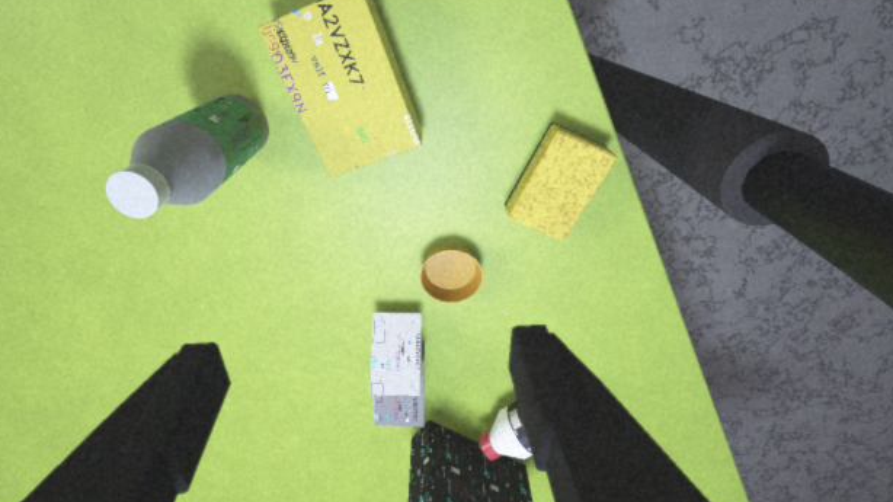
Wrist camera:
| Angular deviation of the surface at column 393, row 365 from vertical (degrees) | 54 deg |
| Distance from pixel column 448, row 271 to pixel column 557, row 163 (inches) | 6 in |
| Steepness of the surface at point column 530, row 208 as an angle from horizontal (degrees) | 0 deg |
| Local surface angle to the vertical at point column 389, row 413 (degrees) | 90 deg |
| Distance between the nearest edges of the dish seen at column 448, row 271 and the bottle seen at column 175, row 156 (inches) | 7 in |
